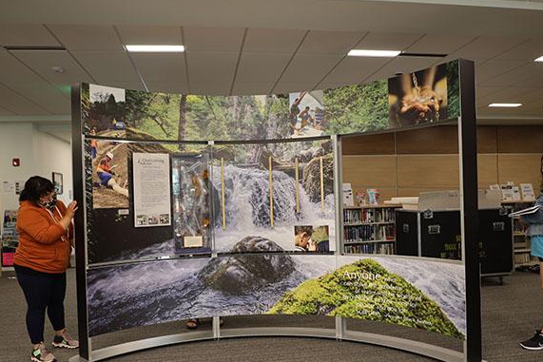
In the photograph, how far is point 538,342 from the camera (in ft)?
11.9

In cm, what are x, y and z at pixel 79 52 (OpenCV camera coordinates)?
(-232, -154, 541)

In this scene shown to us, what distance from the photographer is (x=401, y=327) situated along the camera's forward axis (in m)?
4.42

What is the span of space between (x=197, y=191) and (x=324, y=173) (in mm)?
1132

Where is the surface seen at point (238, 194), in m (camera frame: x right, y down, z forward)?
(-0.30, 0.13, 3.96)

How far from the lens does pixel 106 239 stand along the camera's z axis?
3.48 m

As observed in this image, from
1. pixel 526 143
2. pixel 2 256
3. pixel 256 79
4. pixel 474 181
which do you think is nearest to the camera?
pixel 474 181

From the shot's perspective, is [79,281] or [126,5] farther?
[126,5]

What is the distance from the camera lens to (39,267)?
3.44 m

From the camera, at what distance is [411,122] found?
11.3ft

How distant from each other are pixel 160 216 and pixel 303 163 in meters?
1.33

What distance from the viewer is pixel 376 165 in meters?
10.1

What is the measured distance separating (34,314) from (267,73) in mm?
4396

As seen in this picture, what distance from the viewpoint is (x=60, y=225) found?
3.39 metres

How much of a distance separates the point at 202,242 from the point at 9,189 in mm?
7232

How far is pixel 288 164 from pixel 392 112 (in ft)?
3.22

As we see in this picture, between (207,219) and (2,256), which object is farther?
(2,256)

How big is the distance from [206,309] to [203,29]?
115 inches

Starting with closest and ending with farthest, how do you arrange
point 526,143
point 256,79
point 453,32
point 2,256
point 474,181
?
1. point 474,181
2. point 453,32
3. point 256,79
4. point 2,256
5. point 526,143

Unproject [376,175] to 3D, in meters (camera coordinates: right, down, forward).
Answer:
(2.35, -0.10, 10.06)

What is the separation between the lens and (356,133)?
12.6 feet

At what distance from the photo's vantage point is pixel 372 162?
33.0 feet

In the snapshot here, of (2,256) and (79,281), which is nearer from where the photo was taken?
(79,281)
